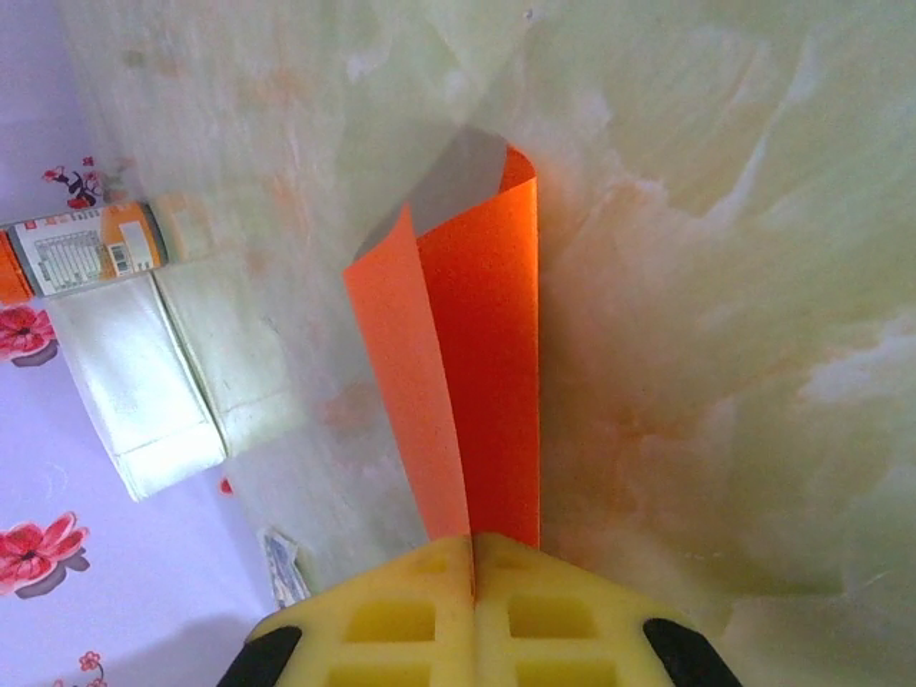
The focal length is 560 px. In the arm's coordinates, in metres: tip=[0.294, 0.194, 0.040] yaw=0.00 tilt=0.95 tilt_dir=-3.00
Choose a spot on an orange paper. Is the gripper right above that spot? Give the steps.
Orange paper: at (444, 301)
Where the gripper would land: (591, 486)
Gap right in the image ≈ -0.029 m
Gap up in the image ≈ 0.032 m
Image right, in the arm's axes = (cos(yaw), sin(yaw)) = (cos(0.00), sin(0.00)) = (1.000, 0.000)
Image up, in the arm's axes = (-sin(yaw), cos(yaw)) = (0.000, 1.000)
Move = gap right × image right + gap up × image up = -0.029 × (1.000, 0.000) + 0.032 × (0.000, 1.000) = (-0.029, 0.032) m
Target = tip + move = (0.294, 0.194) + (-0.029, 0.032) = (0.265, 0.226) m
Distance to move = √((-0.029)² + 0.032²) = 0.043 m
Lined up (within 0.02 m)? 0.043 ≥ 0.02, so no
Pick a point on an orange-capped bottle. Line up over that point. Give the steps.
Orange-capped bottle: at (59, 254)
Where the gripper would land: (591, 486)
Gap right in the image ≈ -0.406 m
Gap up in the image ≈ -0.057 m (measured in the arm's xy plane; from this camera angle, the point appears above the landing spot)
Image right, in the arm's axes = (cos(yaw), sin(yaw)) = (cos(0.00), sin(0.00)) = (1.000, 0.000)
Image up, in the arm's axes = (-sin(yaw), cos(yaw)) = (0.000, 1.000)
Move = gap right × image right + gap up × image up = -0.406 × (1.000, 0.000) + (-0.057) × (0.000, 1.000) = (-0.406, -0.057) m
Target = tip + move = (0.294, 0.194) + (-0.406, -0.057) = (-0.112, 0.137) m
Distance to move = √((-0.406)² + (-0.057)²) = 0.410 m
Lined up before the move (within 0.02 m)? 0.410 ≥ 0.02, so no
